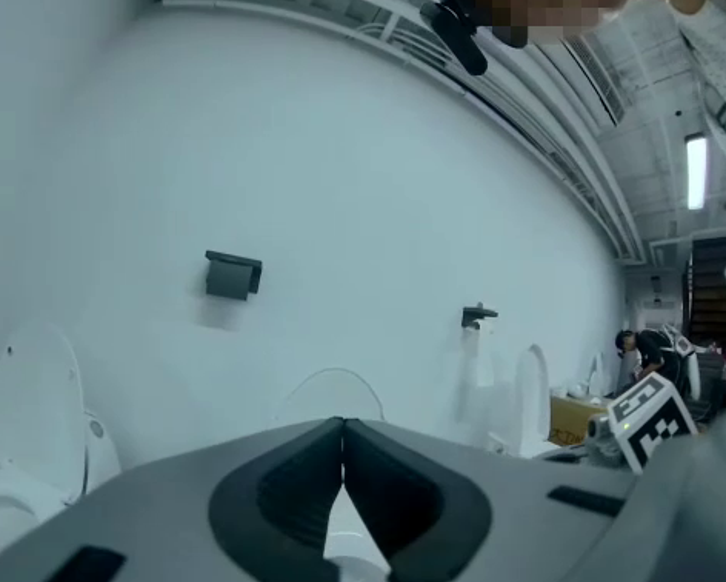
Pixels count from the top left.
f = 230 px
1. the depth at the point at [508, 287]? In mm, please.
about 1322 mm
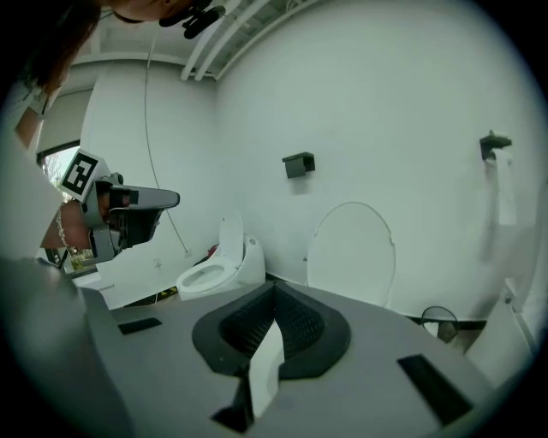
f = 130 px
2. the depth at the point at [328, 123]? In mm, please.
about 617 mm
